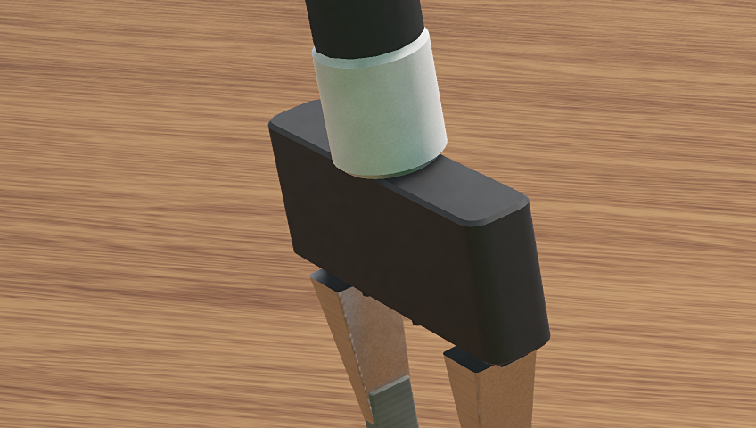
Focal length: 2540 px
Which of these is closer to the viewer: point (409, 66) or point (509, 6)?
point (409, 66)
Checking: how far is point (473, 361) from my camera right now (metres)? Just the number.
0.911
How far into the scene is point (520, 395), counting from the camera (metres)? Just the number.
0.924
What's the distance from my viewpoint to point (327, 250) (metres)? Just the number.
0.968
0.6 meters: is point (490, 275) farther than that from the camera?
Yes.
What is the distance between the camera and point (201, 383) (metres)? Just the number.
1.795
